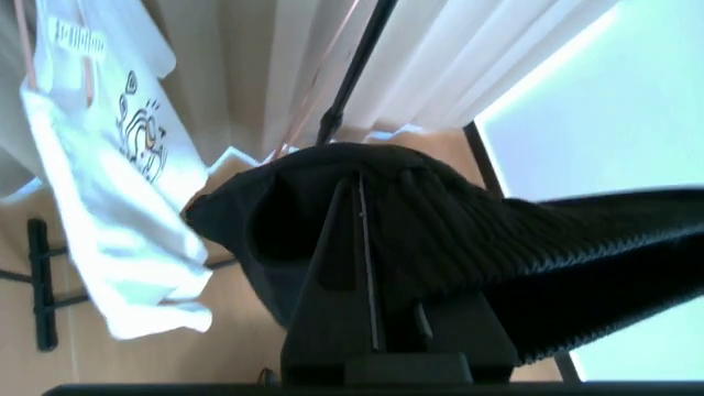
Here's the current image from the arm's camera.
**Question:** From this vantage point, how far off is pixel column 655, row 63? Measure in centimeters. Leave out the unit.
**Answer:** 96.1

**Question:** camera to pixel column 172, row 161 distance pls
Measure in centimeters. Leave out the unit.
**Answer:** 68.5

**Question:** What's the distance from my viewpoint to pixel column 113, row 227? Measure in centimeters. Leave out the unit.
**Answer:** 41.1

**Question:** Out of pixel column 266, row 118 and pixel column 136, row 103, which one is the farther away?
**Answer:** pixel column 266, row 118

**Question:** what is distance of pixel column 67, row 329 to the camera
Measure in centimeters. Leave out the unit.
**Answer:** 103.4

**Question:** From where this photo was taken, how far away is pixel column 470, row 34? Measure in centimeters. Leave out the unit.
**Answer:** 90.1

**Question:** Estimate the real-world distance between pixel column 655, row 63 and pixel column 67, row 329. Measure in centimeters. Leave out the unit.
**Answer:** 182.3

